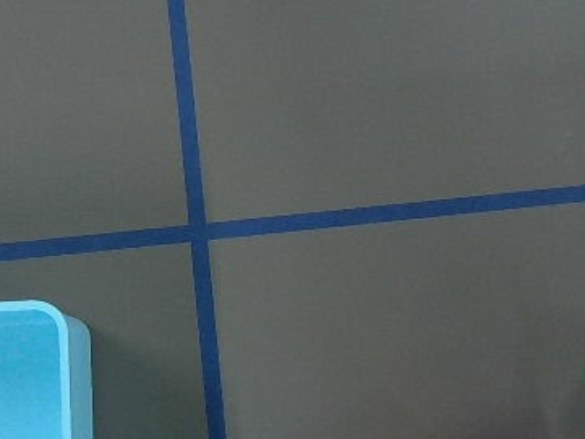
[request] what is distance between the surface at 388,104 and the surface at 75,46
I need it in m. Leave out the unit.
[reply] 0.191
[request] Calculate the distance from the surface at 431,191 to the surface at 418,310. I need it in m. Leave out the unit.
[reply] 0.071
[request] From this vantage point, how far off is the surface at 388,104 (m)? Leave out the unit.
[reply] 0.457
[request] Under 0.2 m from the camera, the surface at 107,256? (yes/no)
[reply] No.
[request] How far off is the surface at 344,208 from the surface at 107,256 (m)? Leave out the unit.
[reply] 0.142
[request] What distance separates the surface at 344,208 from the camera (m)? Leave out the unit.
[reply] 0.450
